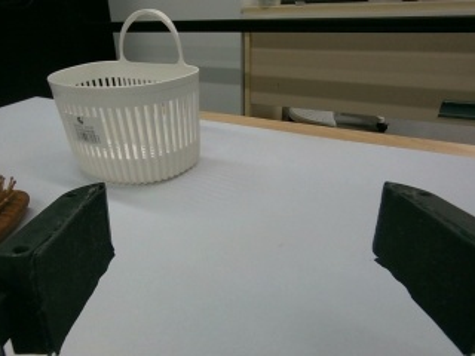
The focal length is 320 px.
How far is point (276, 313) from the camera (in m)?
0.187
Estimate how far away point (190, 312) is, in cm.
19.0
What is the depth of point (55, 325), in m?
0.068
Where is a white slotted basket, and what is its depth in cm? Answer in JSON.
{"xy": [126, 126], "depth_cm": 28.7}
